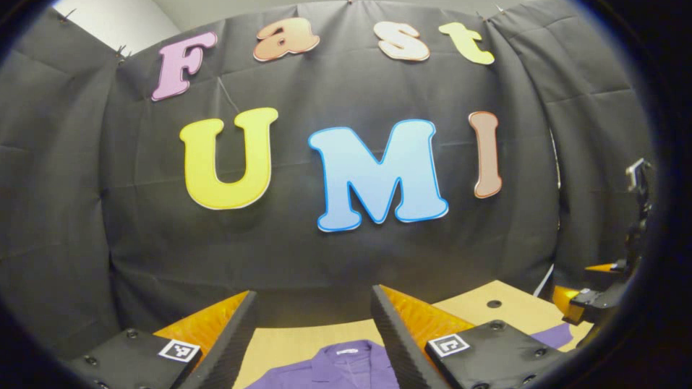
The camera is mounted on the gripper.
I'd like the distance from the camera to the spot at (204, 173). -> 644 mm
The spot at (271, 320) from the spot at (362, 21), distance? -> 1362 mm
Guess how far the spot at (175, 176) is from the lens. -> 632 mm
